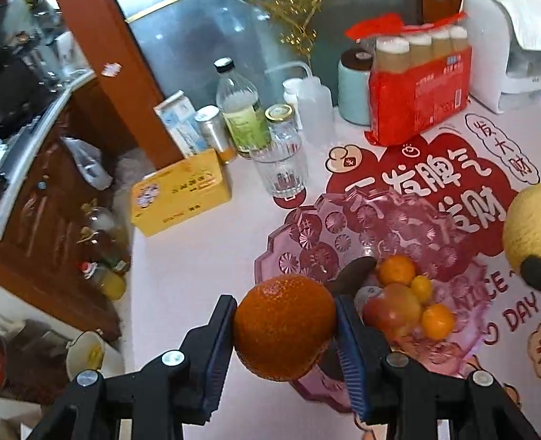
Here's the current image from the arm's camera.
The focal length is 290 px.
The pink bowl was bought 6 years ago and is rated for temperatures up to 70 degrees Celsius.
What distance separates the round orange fruit at (285, 327) from the camera? 10.2 centimetres
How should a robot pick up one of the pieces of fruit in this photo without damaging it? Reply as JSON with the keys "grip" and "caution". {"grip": "close the fingers slowly around the widest part and use light force", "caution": "avoid squeezing hard, as the fruit could bruise"}
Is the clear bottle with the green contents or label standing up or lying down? It is standing upright.
How far into the scene is point (179, 416), counting from the camera? 6.2 centimetres
What's the depth of point (170, 436) in this frame? 4.7 centimetres
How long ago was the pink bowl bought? The pink bowl was bought 6 years ago.
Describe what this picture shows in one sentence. A dark gripper holds a round orange item above a white table, with a pink scalloped bowl of fruit on a red patterned cloth and several bottles and containers farther back.
